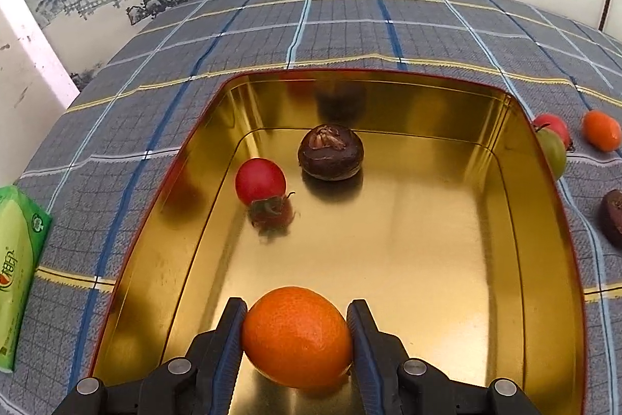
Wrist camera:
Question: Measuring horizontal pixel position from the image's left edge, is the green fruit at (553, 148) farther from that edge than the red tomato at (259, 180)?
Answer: Yes

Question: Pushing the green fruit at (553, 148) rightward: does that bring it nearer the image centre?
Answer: No

